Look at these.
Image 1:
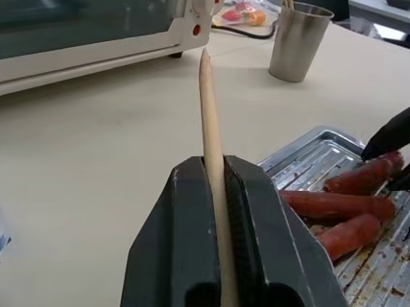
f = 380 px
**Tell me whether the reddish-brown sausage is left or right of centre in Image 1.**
right

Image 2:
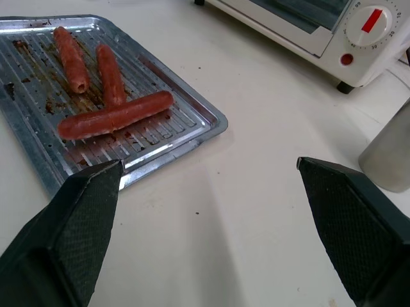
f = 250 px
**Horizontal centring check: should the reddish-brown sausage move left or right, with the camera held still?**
right

